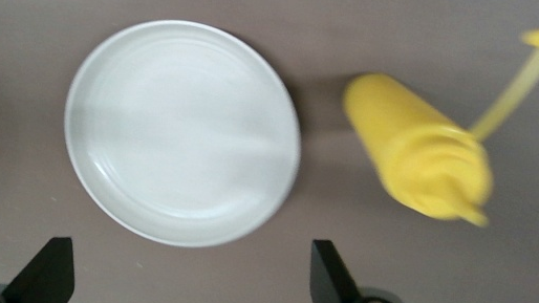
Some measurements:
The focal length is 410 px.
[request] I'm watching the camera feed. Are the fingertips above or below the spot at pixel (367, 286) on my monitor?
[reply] above
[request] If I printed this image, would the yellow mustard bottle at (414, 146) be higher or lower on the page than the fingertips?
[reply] higher
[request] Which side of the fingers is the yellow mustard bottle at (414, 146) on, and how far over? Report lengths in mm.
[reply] right by 103
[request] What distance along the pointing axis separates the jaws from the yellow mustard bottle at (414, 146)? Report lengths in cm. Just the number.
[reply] 3.3
